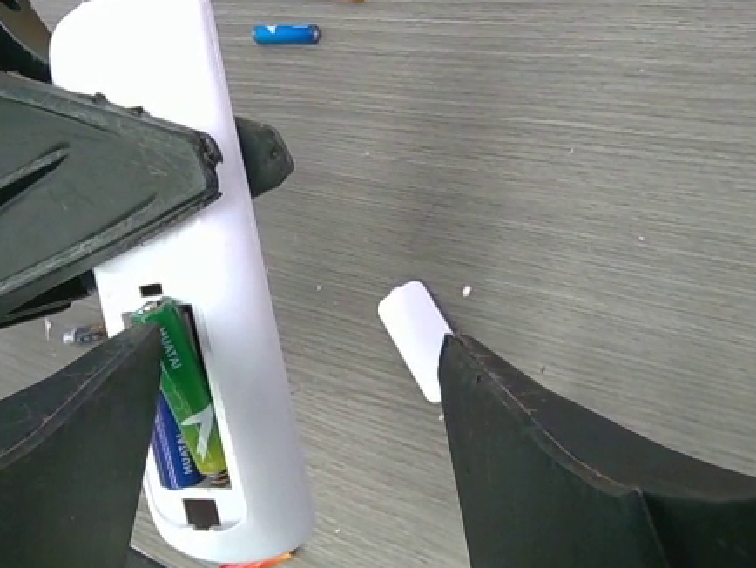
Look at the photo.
Measured sideways from the fingers, the position of the green battery is 1.0in to the left.
